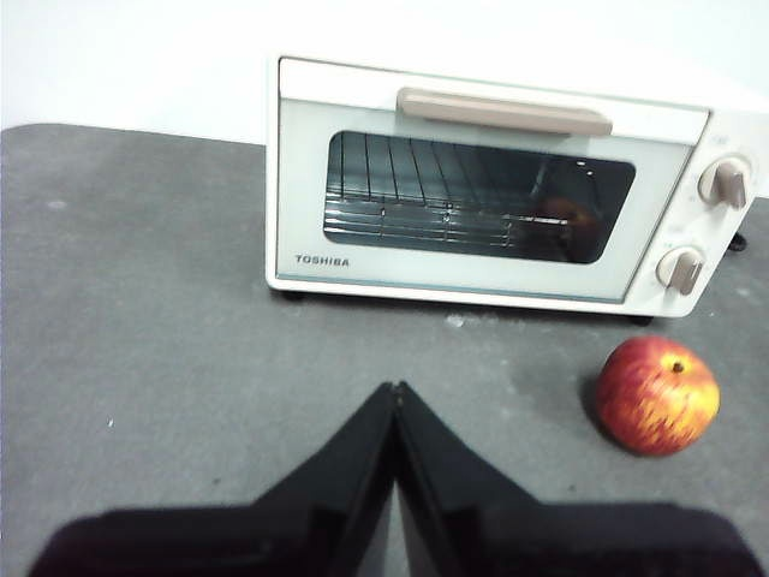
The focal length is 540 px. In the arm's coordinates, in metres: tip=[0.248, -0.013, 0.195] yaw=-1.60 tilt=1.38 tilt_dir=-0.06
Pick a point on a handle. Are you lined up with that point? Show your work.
Handle: at (415, 101)
Where the gripper would land if lowered vertically: below the image
Gap right in the image ≈ 0.010 m
Gap up in the image ≈ 0.252 m
Image right, in the arm's axes = (cos(yaw), sin(yaw)) = (cos(-1.60), sin(-1.60)) = (-0.029, -1.000)
Image up, in the arm's axes = (-sin(yaw), cos(yaw)) = (1.000, -0.029)
Move = gap right × image right + gap up × image up = 0.010 × (-0.029, -1.000) + 0.252 × (1.000, -0.029) = (0.252, -0.017) m
Target = tip + move = (0.248, -0.013) + (0.252, -0.017) = (0.500, -0.030) m
Distance to move = √(0.252² + (-0.017)²) = 0.253 m
Lined up (within 0.02 m)? 0.253 ≥ 0.02, so no
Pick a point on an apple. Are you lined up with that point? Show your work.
Apple: at (657, 396)
Where the gripper would land if lowered vertically: below the image
Gap right in the image ≈ 0.183 m
Gap up in the image ≈ 0.167 m
Image right, in the arm's axes = (cos(yaw), sin(yaw)) = (cos(-1.60), sin(-1.60)) = (-0.029, -1.000)
Image up, in the arm's axes = (-sin(yaw), cos(yaw)) = (1.000, -0.029)
Move = gap right × image right + gap up × image up = 0.183 × (-0.029, -1.000) + 0.167 × (1.000, -0.029) = (0.162, -0.188) m
Target = tip + move = (0.248, -0.013) + (0.162, -0.188) = (0.410, -0.201) m
Distance to move = √(0.162² + (-0.188)²) = 0.248 m
Lined up (within 0.02 m)? 0.248 ≥ 0.02, so no
